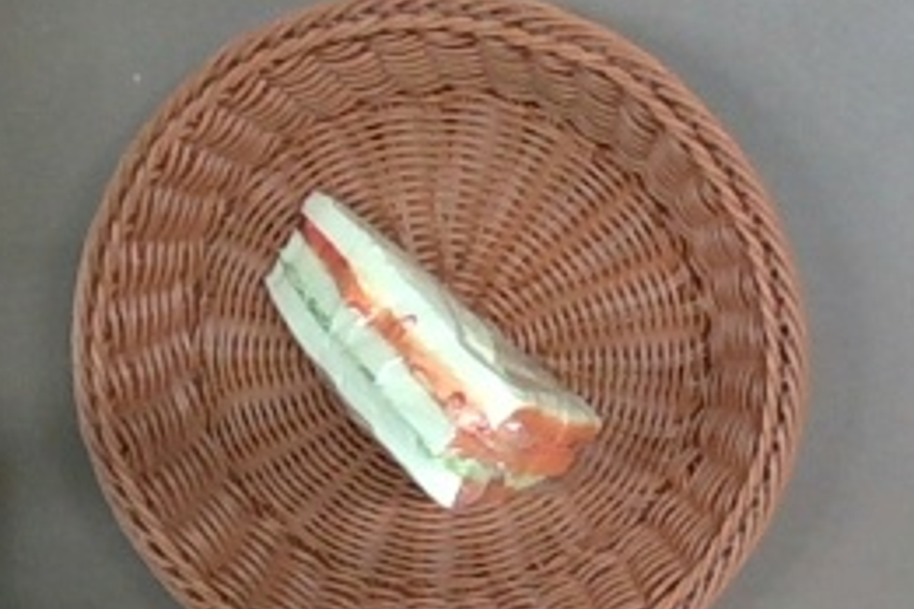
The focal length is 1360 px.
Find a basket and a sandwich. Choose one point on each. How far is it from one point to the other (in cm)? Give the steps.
Basket: at (194, 509), depth ≈ 57.5 cm
Sandwich: at (428, 358), depth ≈ 49.0 cm
Gap across the image ≈ 12.5 cm
Depth gap = 57.5 − 49.0 = 8.5 cm
Straight-line distance = √(gap across the image² + depth gap²) = √(12.5² + 8.5²) = 15.1 cm
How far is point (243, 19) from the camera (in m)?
0.57
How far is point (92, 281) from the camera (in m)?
0.54
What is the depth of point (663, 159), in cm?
54.5
